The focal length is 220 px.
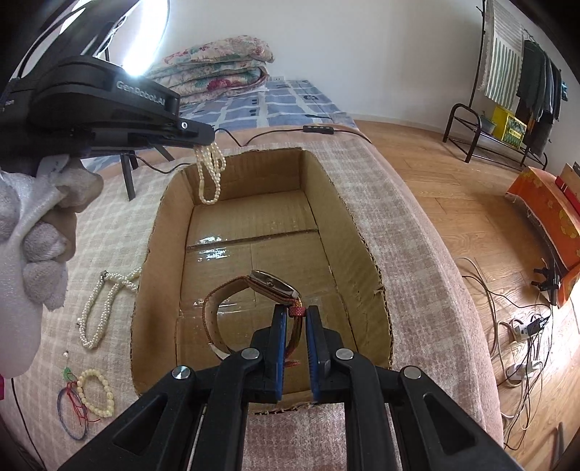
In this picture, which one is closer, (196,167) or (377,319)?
(377,319)

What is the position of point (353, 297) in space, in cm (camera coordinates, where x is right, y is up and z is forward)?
(5.2, -3.8, 17.9)

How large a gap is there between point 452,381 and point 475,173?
5.073 feet

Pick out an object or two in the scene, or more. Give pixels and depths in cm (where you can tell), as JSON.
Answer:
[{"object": "wristwatch", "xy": [272, 286], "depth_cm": 12.2}, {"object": "open cardboard box", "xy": [348, 225], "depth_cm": 18.4}, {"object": "cream bead bracelet", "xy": [95, 391]}]

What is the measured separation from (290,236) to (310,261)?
4.0 centimetres

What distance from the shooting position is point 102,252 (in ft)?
0.815

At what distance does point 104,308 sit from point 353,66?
5.734 ft

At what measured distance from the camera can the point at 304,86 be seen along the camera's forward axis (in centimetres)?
97.4

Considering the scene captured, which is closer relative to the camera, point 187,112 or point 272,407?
point 272,407

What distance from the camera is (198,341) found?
6.82 inches

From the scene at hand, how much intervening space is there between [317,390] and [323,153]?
0.395 meters

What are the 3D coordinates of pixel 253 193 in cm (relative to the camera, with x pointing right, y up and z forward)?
(-5.2, 8.0, 29.1)

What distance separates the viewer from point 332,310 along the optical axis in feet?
0.630

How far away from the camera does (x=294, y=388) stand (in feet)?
0.500

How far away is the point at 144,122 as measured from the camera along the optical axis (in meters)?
0.085

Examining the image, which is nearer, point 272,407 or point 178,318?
point 272,407

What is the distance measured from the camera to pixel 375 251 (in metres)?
0.236

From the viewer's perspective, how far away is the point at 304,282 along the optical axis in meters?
0.213
